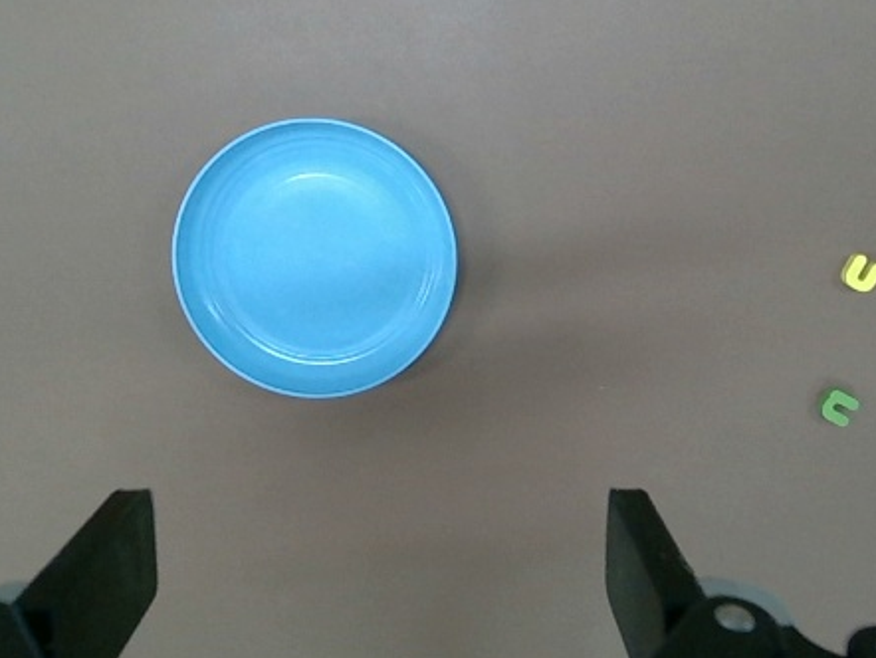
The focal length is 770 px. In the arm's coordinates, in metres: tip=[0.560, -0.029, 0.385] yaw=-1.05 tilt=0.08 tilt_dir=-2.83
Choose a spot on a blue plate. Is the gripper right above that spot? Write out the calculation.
Blue plate: at (314, 254)
Spot straight below the gripper: (426, 215)
Gap right in the image ~ -0.081 m
Gap up in the image ~ -0.029 m
Image right, in the arm's axes = (cos(yaw), sin(yaw)) = (cos(-1.05), sin(-1.05)) = (0.498, -0.867)
Image up, in the arm's axes = (-sin(yaw), cos(yaw)) = (0.867, 0.498)
Move = gap right * image right + gap up * image up = -0.081 * (0.498, -0.867) + (-0.029) * (0.867, 0.498) = (-0.065, 0.056) m
New position = tip + move = (0.560, -0.029) + (-0.065, 0.056) = (0.495, 0.027) m
Length of the move = sqrt((-0.065)**2 + 0.056**2) = 0.086 m
Lined up (within 0.02 m)? 0.086 >= 0.02, so no
